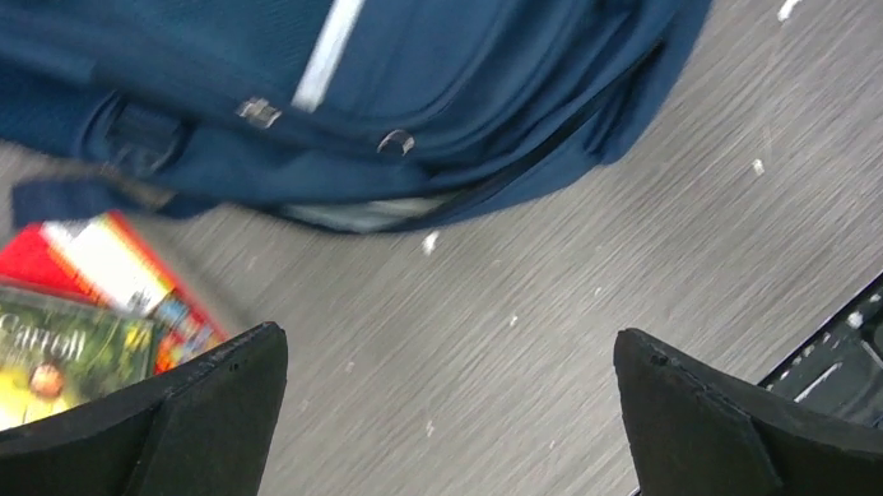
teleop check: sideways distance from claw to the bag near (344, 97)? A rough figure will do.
4 cm left
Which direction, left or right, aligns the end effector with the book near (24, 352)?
left
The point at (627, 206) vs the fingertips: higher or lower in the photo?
higher
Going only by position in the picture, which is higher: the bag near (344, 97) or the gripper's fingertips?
the bag near (344, 97)
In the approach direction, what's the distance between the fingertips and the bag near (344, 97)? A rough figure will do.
11 cm
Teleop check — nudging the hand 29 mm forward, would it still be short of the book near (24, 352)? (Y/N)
Y
